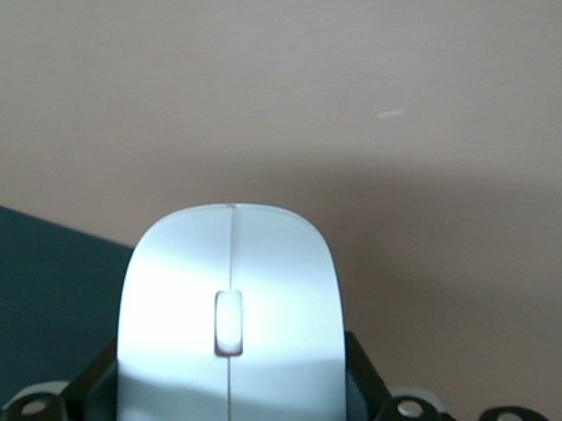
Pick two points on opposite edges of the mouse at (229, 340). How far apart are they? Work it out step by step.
True size ≈ 5.7 cm
Opposite edges: (118, 340), (343, 340)
Apparent size = 343 - 118 = 225 px
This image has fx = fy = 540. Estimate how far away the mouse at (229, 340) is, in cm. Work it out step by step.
Depth = focal length × true size / apparent size = 540 × 5.7 / 225 = 13.7 cm
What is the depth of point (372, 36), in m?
0.266
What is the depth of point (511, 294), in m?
0.268
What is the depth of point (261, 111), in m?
0.279
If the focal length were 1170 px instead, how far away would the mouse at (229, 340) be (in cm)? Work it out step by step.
Depth = focal length × true size / apparent size = 1170 × 5.7 / 225 = 29.6 cm
